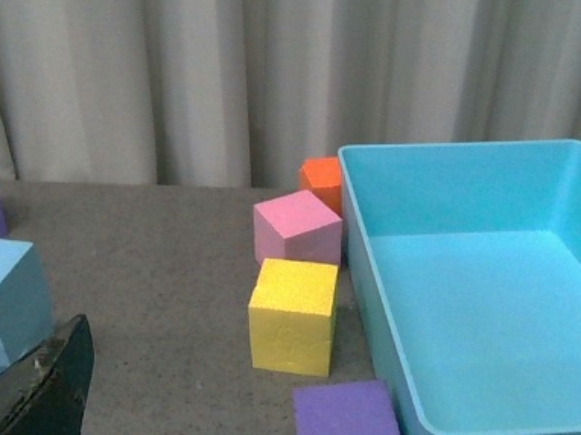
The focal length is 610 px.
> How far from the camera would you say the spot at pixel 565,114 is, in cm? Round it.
67 centimeters
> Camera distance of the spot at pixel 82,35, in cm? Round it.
61 centimeters
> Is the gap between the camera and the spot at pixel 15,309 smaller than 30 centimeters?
nope
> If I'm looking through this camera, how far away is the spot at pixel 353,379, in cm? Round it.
46 centimeters
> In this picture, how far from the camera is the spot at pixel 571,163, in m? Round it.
0.59 meters
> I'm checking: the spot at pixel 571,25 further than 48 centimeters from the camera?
yep
